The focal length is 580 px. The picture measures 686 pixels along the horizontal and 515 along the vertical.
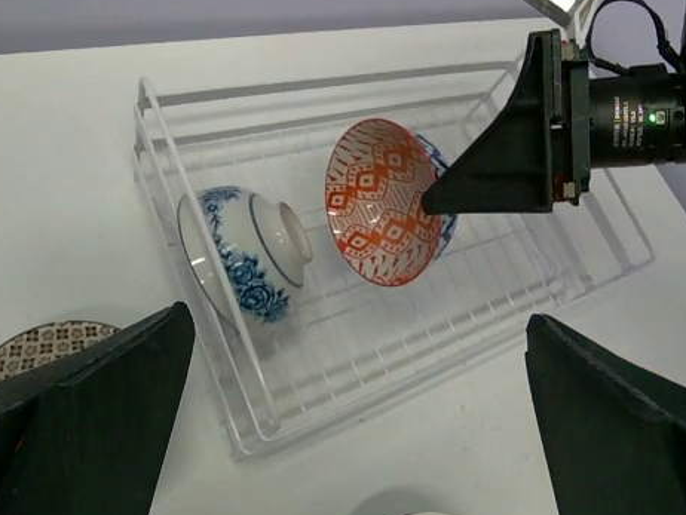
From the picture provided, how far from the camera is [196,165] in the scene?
1.802 feet

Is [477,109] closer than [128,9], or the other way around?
[128,9]

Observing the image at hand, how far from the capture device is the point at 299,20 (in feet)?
2.216

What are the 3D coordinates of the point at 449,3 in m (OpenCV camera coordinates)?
(0.143, -0.341, 0.769)

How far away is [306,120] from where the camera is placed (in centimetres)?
61.2

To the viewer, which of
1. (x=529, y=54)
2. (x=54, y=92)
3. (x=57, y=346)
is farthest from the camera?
(x=54, y=92)

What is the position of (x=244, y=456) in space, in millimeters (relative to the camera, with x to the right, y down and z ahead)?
(-76, 154, 455)

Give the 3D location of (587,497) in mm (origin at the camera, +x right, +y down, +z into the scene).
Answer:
(44, 43, 101)

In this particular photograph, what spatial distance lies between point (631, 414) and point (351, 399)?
1.431 ft

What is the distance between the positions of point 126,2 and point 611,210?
61.1cm

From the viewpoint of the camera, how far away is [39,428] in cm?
8.7

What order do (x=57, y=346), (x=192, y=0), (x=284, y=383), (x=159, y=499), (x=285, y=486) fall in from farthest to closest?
(x=192, y=0), (x=284, y=383), (x=285, y=486), (x=159, y=499), (x=57, y=346)

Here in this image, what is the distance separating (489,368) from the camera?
569 mm

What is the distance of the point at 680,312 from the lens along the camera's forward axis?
70.9cm

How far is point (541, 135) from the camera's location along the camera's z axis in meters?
0.326

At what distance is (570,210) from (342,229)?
396 mm

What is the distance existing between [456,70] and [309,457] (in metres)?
0.419

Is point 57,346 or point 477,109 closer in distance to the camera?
point 57,346

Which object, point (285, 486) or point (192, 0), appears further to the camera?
point (192, 0)

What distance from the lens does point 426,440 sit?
20.25 inches

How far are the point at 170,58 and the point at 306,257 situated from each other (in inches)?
11.97

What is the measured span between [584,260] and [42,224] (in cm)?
57.1

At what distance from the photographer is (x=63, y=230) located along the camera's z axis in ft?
1.575
